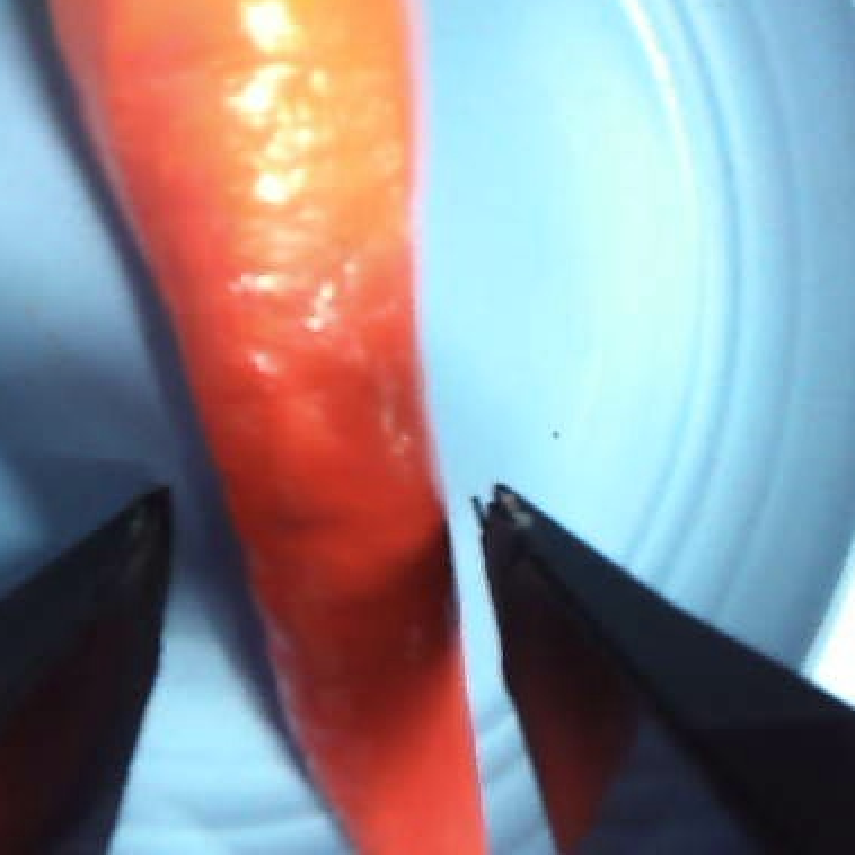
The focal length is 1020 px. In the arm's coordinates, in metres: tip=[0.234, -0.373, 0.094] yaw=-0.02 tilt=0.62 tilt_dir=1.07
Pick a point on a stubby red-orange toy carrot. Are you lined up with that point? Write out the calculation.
Stubby red-orange toy carrot: at (289, 337)
Where the gripper would land, going straight down: (330, 522)
Gap right in the picture ≈ -0.008 m
Gap up in the picture ≈ 0.022 m
Picture right, in the arm's axes = (cos(yaw), sin(yaw)) = (cos(-0.02), sin(-0.02)) = (1.000, -0.020)
Picture up, in the arm's axes = (-sin(yaw), cos(yaw)) = (0.020, 1.000)
Move = gap right × picture right + gap up × picture up = -0.008 × (1.000, -0.020) + 0.022 × (0.020, 1.000) = (-0.008, 0.022) m
Goal = tip + move = (0.234, -0.373) + (-0.008, 0.022) = (0.226, -0.351) m
Distance to move = √((-0.008)² + 0.022²) = 0.023 m
Lined up (within 0.02 m)? 0.023 ≥ 0.02, so no
